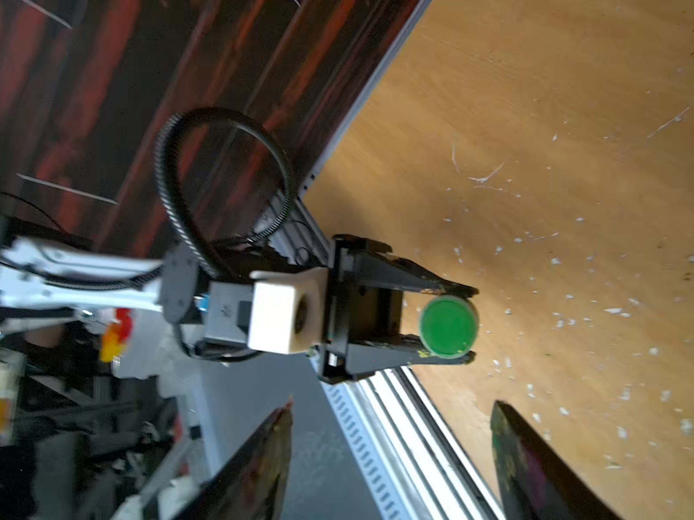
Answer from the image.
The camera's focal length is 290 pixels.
The gap from the gripper tips to the green lid is around 0.081 metres.
